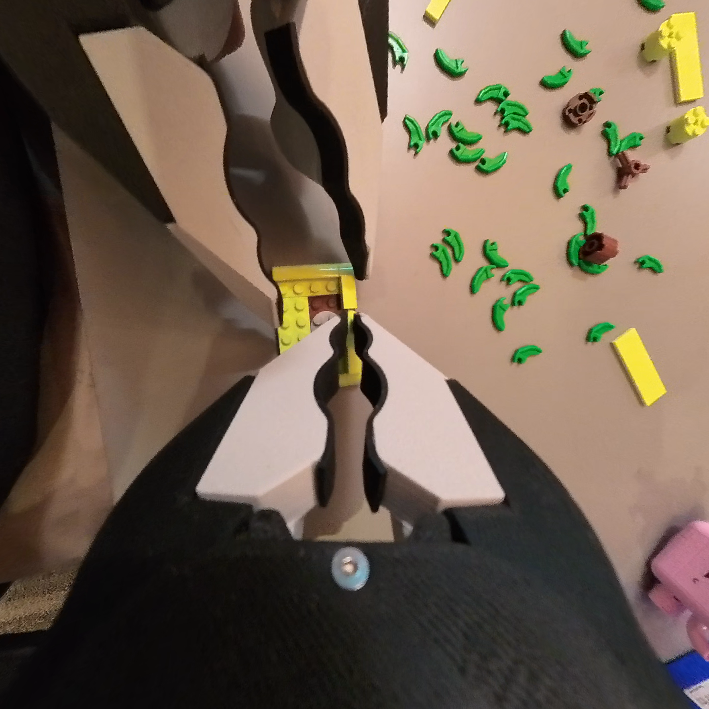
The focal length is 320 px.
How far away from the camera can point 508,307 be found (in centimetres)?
18.4

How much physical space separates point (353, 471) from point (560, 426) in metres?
0.129

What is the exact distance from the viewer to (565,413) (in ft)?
0.654

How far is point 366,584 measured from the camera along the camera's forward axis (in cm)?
5.0

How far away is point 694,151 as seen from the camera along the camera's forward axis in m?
0.199

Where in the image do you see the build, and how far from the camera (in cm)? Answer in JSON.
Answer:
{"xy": [292, 326], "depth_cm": 15.8}

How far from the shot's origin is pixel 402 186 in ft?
0.558

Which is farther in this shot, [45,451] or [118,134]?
[45,451]

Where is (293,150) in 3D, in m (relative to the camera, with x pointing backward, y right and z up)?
(-0.142, -0.027, 0.091)

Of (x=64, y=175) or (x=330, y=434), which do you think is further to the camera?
(x=64, y=175)

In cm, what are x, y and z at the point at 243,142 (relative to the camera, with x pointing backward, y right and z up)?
(-15.4, -5.4, 10.3)

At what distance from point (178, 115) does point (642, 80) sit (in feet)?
0.858

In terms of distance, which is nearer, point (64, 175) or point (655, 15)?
point (64, 175)

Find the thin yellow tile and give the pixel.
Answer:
(348,359)

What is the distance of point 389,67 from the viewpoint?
0.535ft

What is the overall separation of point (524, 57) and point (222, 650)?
0.873ft

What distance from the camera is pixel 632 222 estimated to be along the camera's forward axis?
7.71 inches

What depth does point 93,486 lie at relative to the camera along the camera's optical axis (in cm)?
19.3

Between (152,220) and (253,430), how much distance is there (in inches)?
5.13
